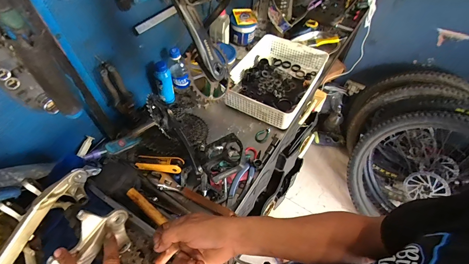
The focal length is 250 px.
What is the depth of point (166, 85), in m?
0.769
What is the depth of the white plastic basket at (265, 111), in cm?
86.5
